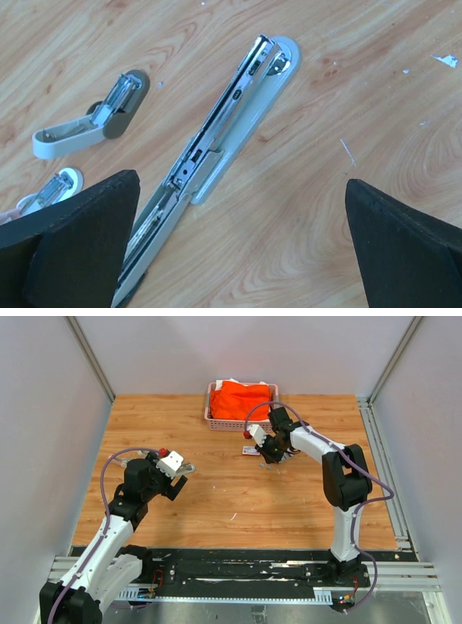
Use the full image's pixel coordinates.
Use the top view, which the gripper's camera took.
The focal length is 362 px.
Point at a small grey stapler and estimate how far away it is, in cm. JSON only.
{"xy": [88, 121], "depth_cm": 31.5}
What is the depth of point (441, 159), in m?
0.243
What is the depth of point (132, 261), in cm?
28.7
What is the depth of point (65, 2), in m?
0.387
